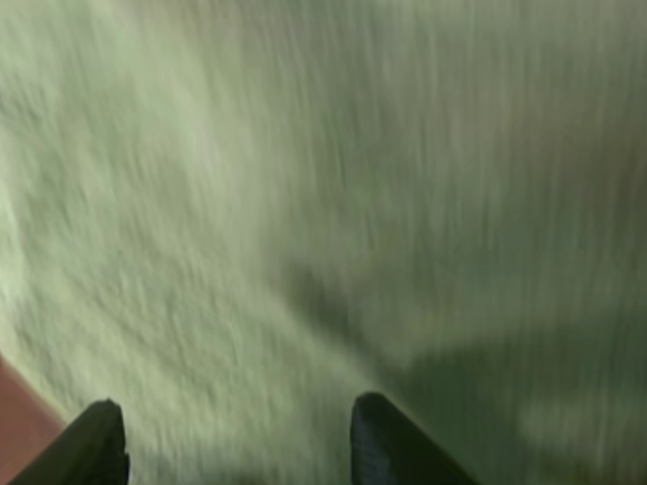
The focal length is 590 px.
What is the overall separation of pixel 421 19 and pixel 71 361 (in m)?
0.13

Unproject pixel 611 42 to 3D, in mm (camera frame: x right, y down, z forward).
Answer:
(38, -27, 86)

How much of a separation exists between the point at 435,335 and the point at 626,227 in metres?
0.03

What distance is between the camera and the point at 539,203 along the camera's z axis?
0.09 metres

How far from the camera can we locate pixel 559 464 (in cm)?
9.9

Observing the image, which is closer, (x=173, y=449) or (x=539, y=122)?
(x=539, y=122)

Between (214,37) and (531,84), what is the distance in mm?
63

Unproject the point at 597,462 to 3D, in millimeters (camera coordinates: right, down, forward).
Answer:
(40, 33, 96)

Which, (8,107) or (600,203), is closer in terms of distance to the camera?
(600,203)

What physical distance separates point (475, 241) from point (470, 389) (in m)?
0.03

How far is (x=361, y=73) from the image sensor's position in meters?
0.10

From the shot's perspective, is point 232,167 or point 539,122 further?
point 232,167

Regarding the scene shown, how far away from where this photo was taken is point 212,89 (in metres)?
0.12

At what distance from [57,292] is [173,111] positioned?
0.236 ft

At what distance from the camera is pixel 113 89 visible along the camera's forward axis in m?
0.14

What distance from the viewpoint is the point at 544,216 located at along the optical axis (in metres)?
0.09

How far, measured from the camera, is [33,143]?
0.515ft

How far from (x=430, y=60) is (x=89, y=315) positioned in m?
0.11

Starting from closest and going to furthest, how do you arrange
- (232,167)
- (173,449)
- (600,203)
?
1. (600,203)
2. (232,167)
3. (173,449)

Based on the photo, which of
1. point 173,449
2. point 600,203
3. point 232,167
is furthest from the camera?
point 173,449

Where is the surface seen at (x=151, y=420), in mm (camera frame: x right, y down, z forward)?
(-45, 47, 150)

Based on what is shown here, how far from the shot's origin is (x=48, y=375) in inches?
6.80

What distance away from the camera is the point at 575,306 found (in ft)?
0.31
